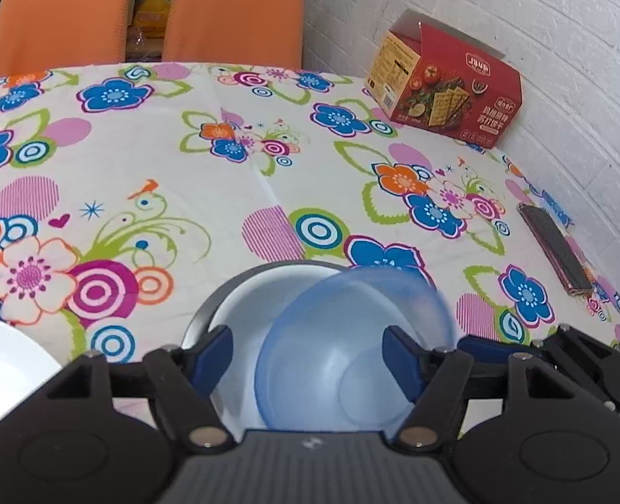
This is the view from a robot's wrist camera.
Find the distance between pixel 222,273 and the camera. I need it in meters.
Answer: 0.241 m
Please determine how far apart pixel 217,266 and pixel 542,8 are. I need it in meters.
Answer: 0.675 m
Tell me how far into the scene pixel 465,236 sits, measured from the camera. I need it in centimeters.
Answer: 36.7 cm
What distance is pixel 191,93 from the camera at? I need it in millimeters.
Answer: 385 mm
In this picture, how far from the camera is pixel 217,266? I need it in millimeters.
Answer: 244 mm
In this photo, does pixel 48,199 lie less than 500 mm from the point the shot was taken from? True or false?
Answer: true
